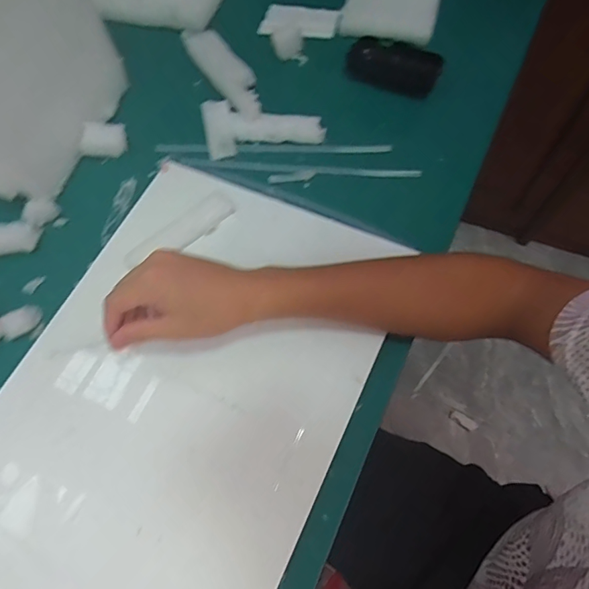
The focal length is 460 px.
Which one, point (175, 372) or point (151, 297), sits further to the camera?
point (175, 372)

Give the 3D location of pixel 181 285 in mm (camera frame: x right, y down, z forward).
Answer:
(-87, -7, 352)

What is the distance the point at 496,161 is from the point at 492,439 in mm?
747

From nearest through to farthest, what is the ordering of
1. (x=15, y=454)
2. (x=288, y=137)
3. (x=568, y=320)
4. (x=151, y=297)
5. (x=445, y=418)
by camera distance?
(x=568, y=320) → (x=151, y=297) → (x=15, y=454) → (x=288, y=137) → (x=445, y=418)

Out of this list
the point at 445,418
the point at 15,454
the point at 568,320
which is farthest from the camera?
the point at 445,418

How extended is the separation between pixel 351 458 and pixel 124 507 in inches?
7.48

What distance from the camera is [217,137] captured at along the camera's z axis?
522 millimetres

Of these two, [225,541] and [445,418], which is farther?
[445,418]

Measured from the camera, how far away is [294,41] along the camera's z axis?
0.573 meters

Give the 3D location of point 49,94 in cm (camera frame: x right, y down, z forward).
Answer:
(-25.7, -21.0, 48.0)

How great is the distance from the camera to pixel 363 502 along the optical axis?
485mm

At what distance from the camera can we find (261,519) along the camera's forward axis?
0.365 meters

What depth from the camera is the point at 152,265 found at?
0.355 m

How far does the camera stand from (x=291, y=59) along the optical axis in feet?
1.928

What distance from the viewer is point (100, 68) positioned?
525 millimetres

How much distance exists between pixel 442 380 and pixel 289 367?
0.840 meters

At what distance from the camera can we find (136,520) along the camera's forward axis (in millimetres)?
369

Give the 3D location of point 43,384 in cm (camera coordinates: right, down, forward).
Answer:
(-22.7, 8.2, 41.4)

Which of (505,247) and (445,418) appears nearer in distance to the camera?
(445,418)

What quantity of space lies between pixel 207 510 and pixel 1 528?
169mm

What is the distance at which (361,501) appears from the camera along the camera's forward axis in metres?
0.486

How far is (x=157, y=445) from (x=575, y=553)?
0.311 meters

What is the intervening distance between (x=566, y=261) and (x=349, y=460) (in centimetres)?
119.7
